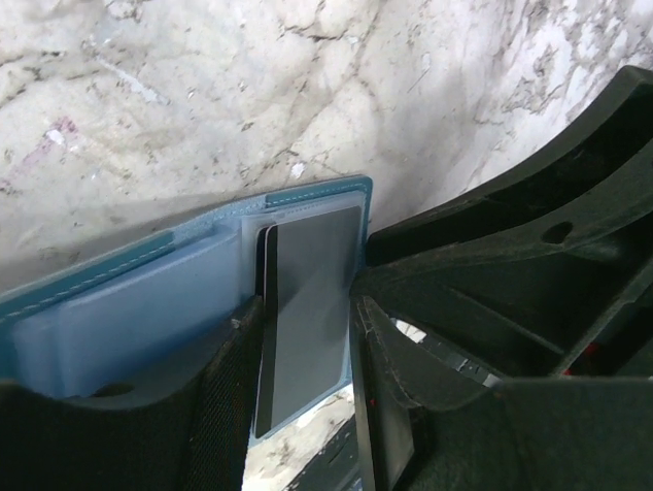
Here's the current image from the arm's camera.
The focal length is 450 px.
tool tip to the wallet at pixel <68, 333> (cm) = 7.0
